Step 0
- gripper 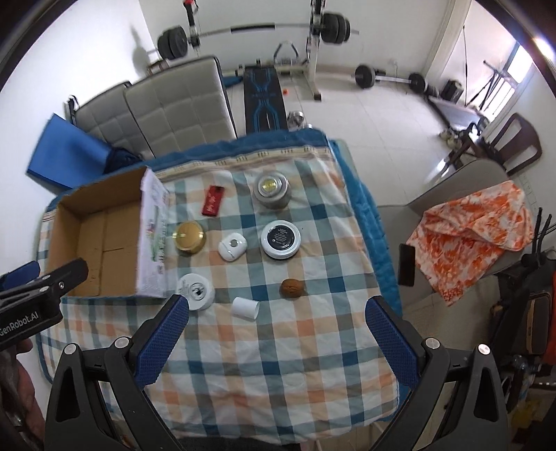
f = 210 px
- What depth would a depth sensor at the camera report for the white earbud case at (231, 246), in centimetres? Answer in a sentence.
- It's 44.1 cm away.
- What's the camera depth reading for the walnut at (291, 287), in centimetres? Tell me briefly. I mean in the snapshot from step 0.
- Roughly 40.5 cm from the viewpoint.
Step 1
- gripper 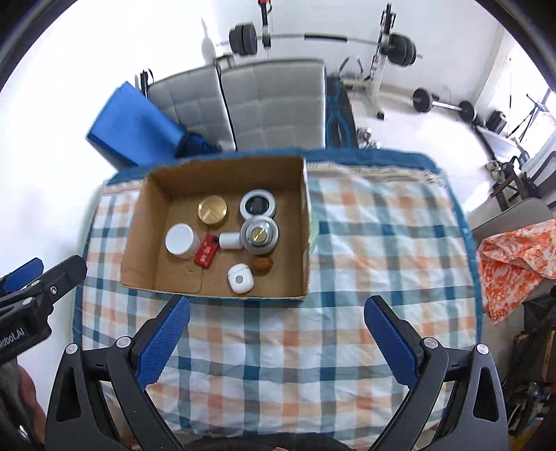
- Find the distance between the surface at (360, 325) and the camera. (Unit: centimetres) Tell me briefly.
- 36.3 cm.
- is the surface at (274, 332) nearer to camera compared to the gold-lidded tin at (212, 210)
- yes
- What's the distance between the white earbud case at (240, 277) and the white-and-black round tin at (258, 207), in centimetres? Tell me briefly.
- Approximately 14.6 cm.
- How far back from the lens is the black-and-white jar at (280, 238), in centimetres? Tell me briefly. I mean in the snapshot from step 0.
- 43.1 cm or so.
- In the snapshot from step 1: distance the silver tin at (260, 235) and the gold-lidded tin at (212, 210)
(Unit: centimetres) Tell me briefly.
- Around 13.9 cm, point to point.
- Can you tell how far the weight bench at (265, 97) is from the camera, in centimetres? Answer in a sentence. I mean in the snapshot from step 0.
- It's about 140.4 cm away.
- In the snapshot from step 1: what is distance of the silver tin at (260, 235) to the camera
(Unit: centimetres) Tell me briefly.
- Close to 37.7 cm.
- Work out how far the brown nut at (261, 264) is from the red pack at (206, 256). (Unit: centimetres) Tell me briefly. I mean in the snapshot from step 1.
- roughly 12.4 cm
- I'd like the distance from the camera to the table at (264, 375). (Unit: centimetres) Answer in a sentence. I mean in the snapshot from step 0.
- That's 36.1 cm.
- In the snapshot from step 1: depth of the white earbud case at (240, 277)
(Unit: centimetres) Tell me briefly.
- Roughly 39.5 cm.
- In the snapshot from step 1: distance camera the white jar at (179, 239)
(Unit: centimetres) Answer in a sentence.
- I'd say 41.2 cm.
